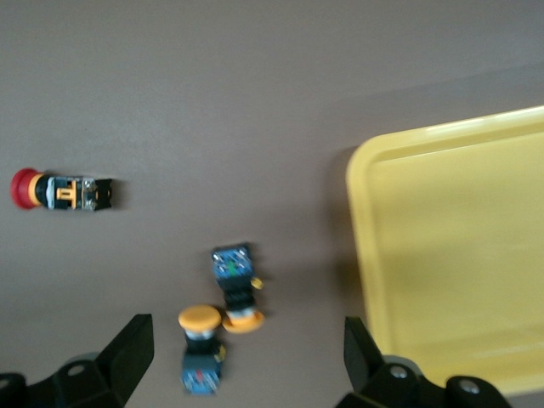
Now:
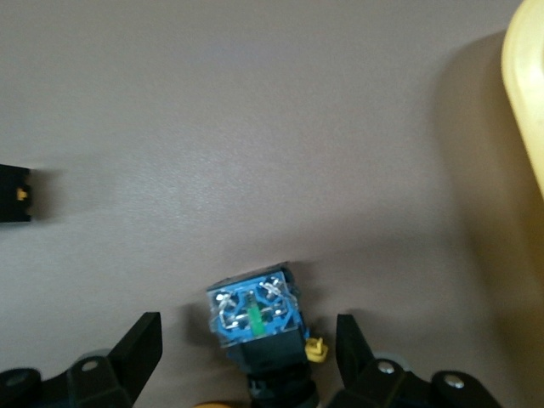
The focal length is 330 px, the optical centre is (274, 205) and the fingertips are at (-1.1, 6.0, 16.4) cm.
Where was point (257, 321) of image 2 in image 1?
[232, 269]
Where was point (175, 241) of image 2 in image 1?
[190, 224]
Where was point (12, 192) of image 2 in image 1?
[106, 193]
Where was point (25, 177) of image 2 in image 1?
[109, 183]
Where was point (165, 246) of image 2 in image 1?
[184, 226]
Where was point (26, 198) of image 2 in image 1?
[109, 194]
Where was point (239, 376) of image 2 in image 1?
[220, 292]
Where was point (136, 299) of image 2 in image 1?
[169, 252]
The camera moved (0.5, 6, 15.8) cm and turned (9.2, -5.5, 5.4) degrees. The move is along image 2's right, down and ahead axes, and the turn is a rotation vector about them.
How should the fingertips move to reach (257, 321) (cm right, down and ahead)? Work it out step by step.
Same point in image 1: (232, 269)
Lens distortion: small, but the point shifts too little to triangulate reliably
Depth ≈ 13.6 cm
Right of the camera = (x - centre x) × depth / focal length = (257 - 274) × 13.6 / 330 = -0.7 cm
Down from the camera = (y - centre y) × depth / focal length = (321 - 205) × 13.6 / 330 = 4.8 cm
Offset = (right, down, depth) - fingertips = (-0.7, 4.8, 13.6) - (-1.1, 6.0, 16.4) = (0.4, -1.2, -2.8) cm
If I closed now, would that point be between the fingertips? maybe
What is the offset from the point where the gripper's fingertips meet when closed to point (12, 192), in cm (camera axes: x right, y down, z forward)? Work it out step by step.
Same point in image 1: (106, 193)
Lens distortion: small
With the camera's turn undone = (106, 193) rotated by (-9.2, 5.5, -5.4) degrees = (145, 260)
Shift in x = 145 - 12 = 133 px
Pixels from centre = 145 - 274 = -129 px
Depth = (focal length × move right - pixels from centre × move ahead) / shift = (330 × 0.5 - (-129) × 15.8) / 133 = (165 - (-2038.2)) / 133 = 2203.2 / 133 = 16.6 cm
Right of the camera ≈ -13.4 cm
Down from the camera ≈ -0.6 cm
Offset = (right, down, depth) - fingertips = (-13.4, -0.6, 16.6) - (-1.1, 6.0, 16.4) = (-12.3, -6.6, 0.2) cm
If I closed now, would that point be between the fingertips? no
